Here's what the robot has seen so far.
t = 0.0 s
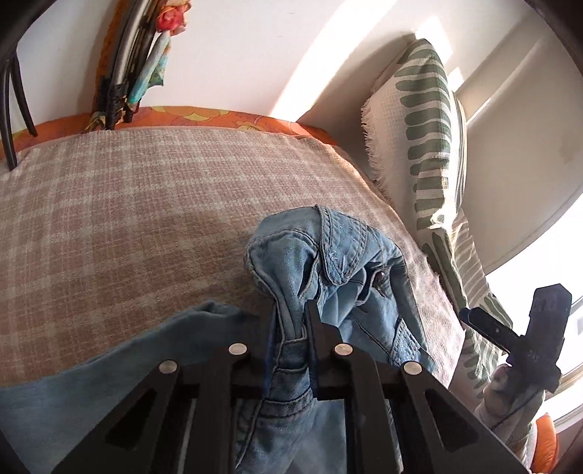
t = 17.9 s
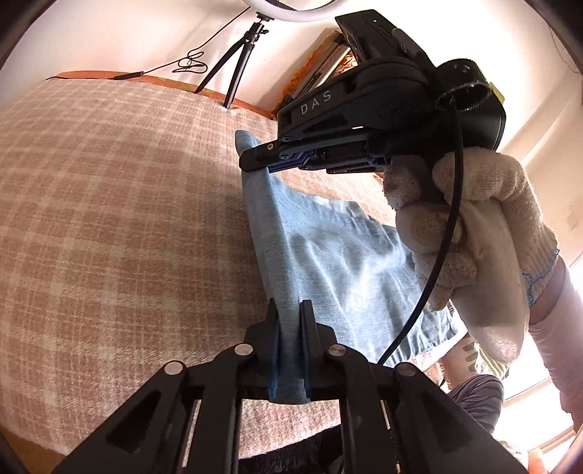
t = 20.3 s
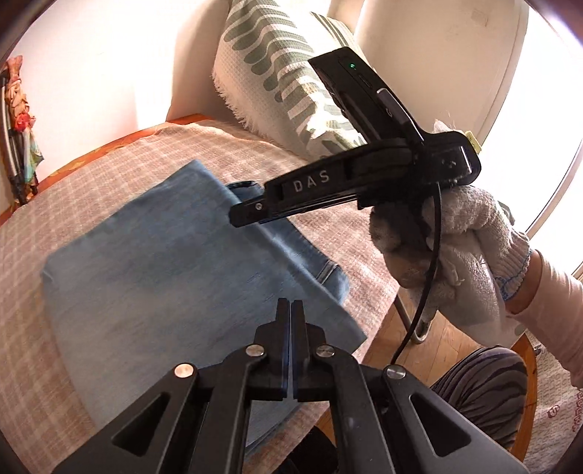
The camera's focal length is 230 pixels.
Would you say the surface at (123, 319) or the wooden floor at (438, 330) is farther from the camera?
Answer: the wooden floor at (438, 330)
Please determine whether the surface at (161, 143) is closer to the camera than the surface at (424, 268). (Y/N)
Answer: N
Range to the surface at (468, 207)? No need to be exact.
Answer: 4 inches
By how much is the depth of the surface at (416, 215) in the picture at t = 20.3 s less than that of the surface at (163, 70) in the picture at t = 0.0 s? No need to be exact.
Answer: 4 inches
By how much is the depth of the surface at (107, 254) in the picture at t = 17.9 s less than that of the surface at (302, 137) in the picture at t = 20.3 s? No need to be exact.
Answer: 12 inches
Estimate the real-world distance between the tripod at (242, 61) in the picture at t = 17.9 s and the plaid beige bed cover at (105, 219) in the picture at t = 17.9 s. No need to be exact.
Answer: 16 inches
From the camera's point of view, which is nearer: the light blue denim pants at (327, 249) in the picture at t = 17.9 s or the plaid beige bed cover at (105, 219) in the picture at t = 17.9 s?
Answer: the plaid beige bed cover
